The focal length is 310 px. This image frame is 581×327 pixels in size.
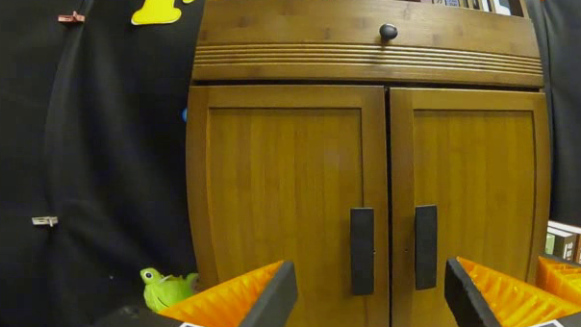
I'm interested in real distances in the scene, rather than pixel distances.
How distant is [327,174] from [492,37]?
35.9 centimetres

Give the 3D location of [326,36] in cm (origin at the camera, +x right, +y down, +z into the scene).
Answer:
(4.5, -20.5, 40.3)

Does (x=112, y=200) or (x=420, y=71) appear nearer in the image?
(x=420, y=71)

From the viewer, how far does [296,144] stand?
41.5cm

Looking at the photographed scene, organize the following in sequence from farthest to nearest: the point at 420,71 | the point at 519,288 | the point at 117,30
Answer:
the point at 117,30, the point at 420,71, the point at 519,288

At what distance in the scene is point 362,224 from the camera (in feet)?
1.245

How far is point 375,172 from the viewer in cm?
40.4

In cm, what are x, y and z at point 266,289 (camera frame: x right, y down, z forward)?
(-1.4, 6.7, 13.5)

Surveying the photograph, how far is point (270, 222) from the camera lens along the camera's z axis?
0.426 metres

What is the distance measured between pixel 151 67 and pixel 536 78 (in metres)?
0.981

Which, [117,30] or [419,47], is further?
[117,30]

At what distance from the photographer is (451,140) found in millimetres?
390

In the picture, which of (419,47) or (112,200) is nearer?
(419,47)

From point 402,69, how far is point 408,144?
0.122 meters

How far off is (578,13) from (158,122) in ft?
5.446

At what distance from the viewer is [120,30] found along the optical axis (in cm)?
82.9

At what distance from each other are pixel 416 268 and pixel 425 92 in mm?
283

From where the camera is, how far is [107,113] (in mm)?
840

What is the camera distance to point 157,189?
87.4 cm

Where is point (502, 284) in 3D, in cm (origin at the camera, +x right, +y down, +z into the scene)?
(8.6, 6.5, 10.2)

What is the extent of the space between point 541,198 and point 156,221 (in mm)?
967

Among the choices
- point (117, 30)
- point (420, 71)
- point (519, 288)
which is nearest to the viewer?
point (519, 288)

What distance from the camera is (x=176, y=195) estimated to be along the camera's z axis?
0.879 metres
